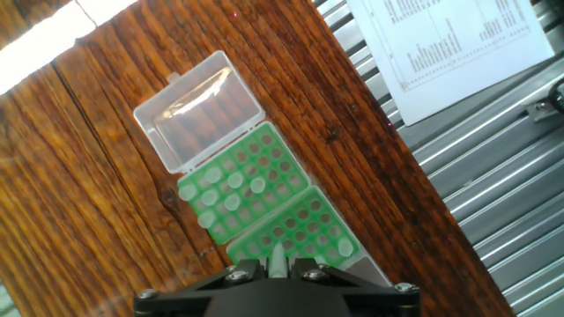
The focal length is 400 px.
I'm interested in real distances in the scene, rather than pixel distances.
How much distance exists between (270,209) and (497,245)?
346 millimetres

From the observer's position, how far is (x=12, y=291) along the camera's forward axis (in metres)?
0.595

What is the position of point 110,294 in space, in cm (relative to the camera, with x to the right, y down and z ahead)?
(-25.5, 20.6, 58.9)

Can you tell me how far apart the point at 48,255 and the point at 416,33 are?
24.18 inches

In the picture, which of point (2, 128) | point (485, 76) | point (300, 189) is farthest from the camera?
point (2, 128)

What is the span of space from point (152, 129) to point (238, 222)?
149 millimetres

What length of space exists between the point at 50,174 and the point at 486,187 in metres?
0.620

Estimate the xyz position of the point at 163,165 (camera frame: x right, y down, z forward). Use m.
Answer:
(-0.173, 0.016, 0.571)

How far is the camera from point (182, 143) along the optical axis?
1.850ft

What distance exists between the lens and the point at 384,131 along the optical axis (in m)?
0.552

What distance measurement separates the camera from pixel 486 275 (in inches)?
22.09

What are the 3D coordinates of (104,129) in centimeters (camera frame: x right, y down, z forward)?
(-25.7, -3.7, 57.1)

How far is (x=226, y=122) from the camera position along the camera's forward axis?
55.9 centimetres

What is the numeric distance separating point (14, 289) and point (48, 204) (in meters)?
0.141

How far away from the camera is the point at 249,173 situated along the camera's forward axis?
426 mm

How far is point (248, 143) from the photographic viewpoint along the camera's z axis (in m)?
0.426

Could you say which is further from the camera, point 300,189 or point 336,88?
point 336,88

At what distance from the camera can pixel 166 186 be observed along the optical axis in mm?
573

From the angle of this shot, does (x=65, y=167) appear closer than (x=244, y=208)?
No

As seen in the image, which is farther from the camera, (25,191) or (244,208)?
(25,191)

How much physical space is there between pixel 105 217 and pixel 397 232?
42.1cm

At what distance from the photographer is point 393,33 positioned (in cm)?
54.0

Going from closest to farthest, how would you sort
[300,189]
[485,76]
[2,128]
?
[300,189]
[485,76]
[2,128]
